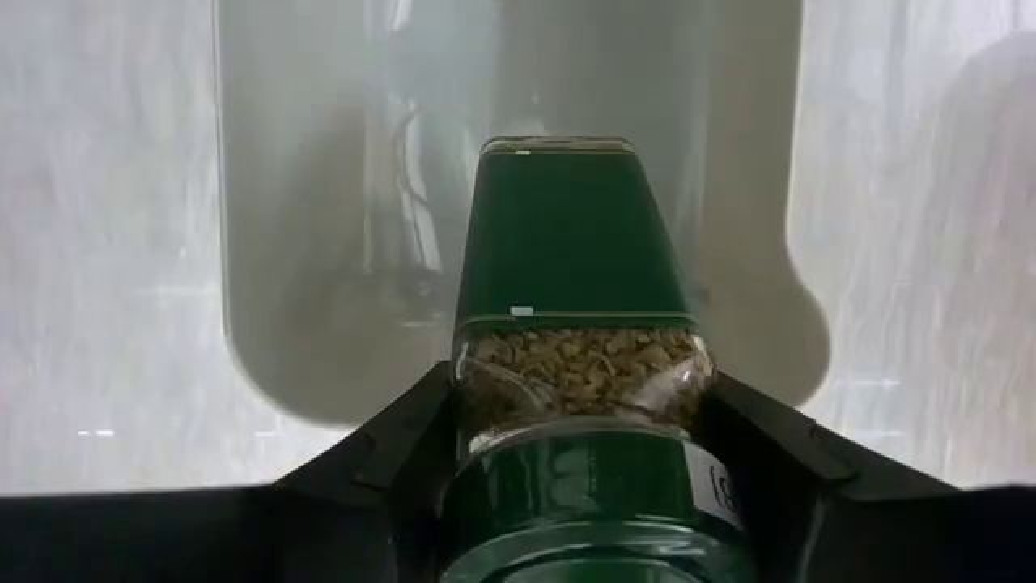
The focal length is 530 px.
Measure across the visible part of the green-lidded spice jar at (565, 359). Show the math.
Physical size ≈ 4.3 cm
Opposite edges: (452, 359), (711, 359)
Apparent size = 711 - 452 = 259 px
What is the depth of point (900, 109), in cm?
20.6
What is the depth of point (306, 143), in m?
0.204
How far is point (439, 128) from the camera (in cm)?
20.4
